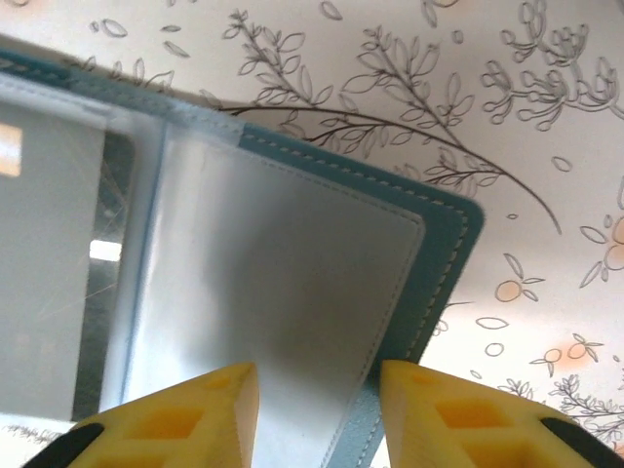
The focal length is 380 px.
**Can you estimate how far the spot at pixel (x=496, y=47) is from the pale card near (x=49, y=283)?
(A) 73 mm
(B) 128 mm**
B

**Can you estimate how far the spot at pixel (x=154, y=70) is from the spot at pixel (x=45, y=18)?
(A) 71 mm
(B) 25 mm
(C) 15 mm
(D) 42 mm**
B

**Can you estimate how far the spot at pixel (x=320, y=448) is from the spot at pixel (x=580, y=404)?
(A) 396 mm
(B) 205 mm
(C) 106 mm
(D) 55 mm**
C

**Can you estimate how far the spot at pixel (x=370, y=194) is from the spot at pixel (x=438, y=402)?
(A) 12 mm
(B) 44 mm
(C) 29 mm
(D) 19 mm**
B

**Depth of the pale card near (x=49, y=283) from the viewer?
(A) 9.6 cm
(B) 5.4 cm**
A

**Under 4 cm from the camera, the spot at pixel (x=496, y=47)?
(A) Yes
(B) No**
B

